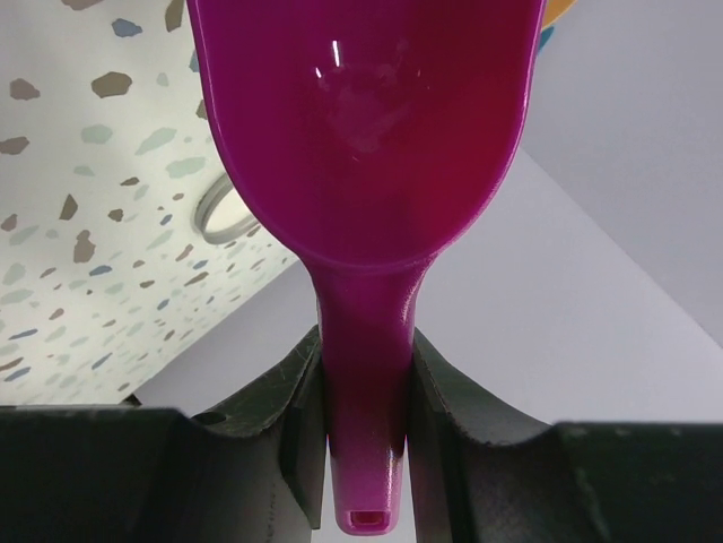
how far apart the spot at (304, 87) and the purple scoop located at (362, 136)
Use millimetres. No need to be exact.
14 millimeters.
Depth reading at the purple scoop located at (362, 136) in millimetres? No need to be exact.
85 millimeters.
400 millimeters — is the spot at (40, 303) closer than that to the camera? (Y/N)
Y.
